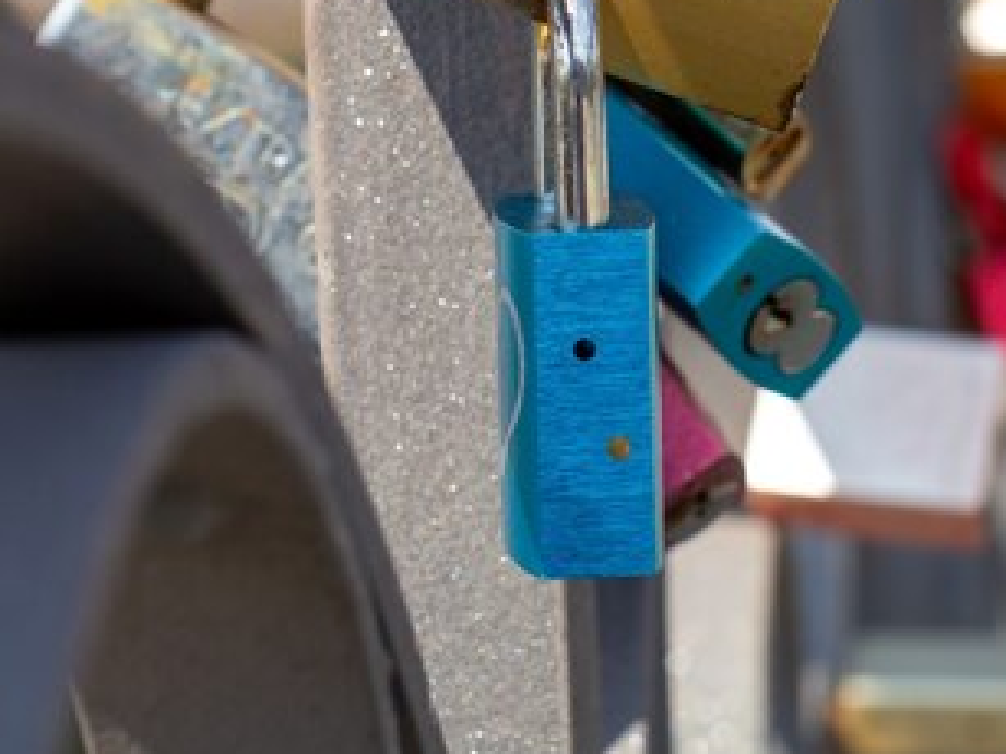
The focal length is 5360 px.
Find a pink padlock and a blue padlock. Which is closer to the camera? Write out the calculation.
Pink padlock: pixel (693, 460), depth ≈ 71.6 cm
Blue padlock: pixel (575, 322), depth ≈ 60.3 cm
Depths: 60.3 < 71.6
Answer: blue padlock
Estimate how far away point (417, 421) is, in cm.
67.9
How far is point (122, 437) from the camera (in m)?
0.52
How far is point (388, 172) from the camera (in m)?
0.68
